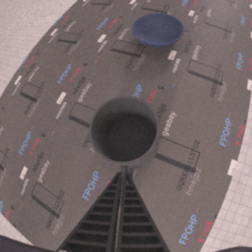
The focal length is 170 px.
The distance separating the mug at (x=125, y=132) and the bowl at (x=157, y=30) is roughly 24.9 cm.
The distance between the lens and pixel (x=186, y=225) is 22.3 cm.
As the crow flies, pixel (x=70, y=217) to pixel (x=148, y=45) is 34.6 cm.
